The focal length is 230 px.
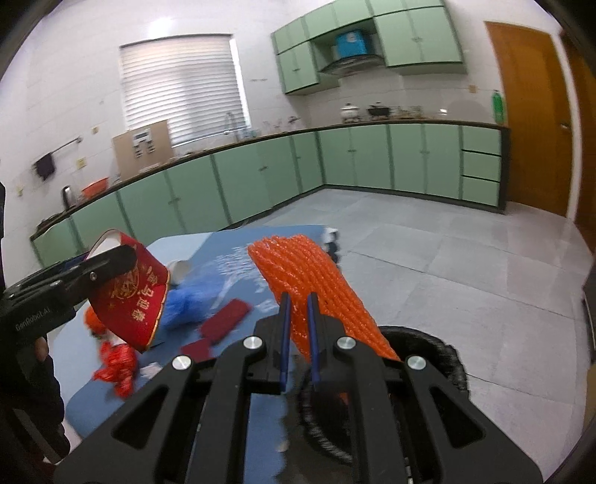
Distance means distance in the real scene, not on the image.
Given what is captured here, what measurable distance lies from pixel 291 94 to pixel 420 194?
7.155 feet

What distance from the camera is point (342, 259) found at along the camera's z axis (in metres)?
1.324

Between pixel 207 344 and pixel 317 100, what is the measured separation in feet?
10.981

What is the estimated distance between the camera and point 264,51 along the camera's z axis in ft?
7.274

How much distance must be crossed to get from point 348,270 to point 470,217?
1.190m

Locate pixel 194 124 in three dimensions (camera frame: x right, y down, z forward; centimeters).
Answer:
(-109.6, -125.6, 199.0)

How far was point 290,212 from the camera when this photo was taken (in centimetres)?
221.9

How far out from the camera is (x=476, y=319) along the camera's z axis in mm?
697

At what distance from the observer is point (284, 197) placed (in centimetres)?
237.2

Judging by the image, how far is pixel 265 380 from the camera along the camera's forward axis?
6.3cm

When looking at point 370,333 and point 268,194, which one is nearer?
point 370,333

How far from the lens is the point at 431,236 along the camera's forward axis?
1341 millimetres

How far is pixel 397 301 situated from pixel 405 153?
1545 mm

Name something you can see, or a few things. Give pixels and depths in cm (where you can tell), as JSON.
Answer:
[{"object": "black trash bin", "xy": [440, 354], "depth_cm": 38.0}, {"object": "orange foam net", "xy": [309, 287]}, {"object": "blue plastic bag", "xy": [190, 302], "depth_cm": 29.7}, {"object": "red wrapper", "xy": [116, 365]}]

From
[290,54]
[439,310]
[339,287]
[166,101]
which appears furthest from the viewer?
[290,54]

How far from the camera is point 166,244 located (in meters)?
0.645

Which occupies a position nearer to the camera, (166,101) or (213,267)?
(213,267)

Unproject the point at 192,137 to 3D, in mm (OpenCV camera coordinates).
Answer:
(-1107, -1114, 2018)
